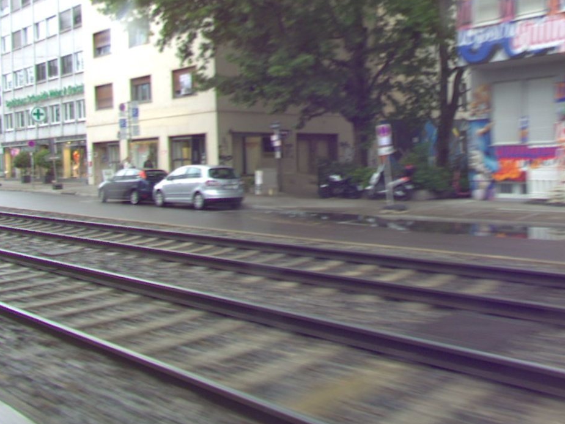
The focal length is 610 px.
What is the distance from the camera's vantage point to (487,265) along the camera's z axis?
8.30 m

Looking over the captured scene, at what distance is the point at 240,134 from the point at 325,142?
21.4ft

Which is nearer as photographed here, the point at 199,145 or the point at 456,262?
the point at 456,262

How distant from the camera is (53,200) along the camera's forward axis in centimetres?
3604

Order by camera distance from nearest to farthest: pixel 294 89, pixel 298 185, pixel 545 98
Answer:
pixel 545 98 < pixel 294 89 < pixel 298 185

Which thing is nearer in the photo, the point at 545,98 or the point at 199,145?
the point at 545,98

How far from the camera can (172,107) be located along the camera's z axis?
33.1 m

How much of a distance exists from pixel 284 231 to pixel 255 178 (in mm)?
12206

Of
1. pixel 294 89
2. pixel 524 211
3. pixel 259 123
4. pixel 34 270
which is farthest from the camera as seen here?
pixel 259 123

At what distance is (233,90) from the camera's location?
2397 centimetres

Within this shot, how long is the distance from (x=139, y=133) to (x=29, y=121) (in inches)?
879

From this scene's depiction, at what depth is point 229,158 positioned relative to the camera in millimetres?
31034

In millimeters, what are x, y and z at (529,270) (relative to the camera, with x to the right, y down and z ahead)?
(3232, 758, 7747)

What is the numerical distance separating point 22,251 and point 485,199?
44.9ft

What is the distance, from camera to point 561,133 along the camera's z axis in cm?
1753

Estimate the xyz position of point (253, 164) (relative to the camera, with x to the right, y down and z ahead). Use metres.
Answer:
(-1.51, -2.47, 32.93)

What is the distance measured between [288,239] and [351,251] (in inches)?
128

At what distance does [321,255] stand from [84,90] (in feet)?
126

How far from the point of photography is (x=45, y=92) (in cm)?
4892

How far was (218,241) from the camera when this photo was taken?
505 inches

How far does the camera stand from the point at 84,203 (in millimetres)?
32766

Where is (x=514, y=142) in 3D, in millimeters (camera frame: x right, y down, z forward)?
(7497, -2147, 18907)

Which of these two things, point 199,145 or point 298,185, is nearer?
point 298,185
